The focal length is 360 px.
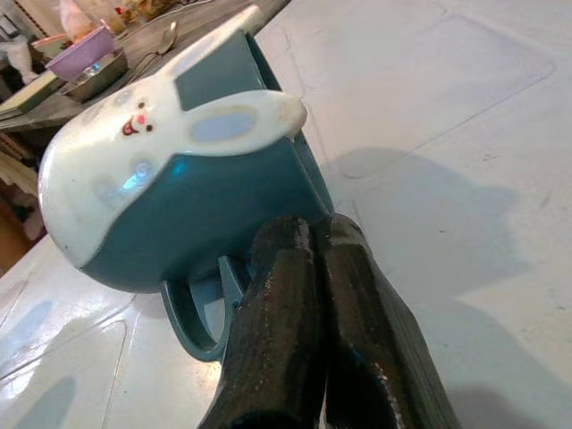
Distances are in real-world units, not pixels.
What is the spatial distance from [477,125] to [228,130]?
0.106 m

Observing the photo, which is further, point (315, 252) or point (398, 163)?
point (398, 163)

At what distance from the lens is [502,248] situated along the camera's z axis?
10.7 cm

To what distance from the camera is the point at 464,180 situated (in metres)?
0.130

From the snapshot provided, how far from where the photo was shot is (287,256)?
0.073 metres

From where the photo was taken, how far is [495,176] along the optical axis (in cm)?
12.5

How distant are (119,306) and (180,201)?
111 mm

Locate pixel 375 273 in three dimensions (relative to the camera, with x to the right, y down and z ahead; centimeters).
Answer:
(1.8, 1.2, 7.2)

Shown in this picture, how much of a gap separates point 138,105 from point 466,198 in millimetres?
112

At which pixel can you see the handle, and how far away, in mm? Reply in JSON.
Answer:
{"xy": [201, 308], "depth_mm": 141}

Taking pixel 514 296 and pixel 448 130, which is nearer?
pixel 514 296

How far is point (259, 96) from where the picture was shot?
0.099 metres

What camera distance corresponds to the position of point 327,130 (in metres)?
0.198

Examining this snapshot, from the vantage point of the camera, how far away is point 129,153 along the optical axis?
106 mm

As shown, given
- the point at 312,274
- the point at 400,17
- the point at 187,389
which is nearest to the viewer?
the point at 312,274

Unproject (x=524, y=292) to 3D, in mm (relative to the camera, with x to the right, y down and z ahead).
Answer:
(63, 22, 96)

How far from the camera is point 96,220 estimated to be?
11.0 centimetres
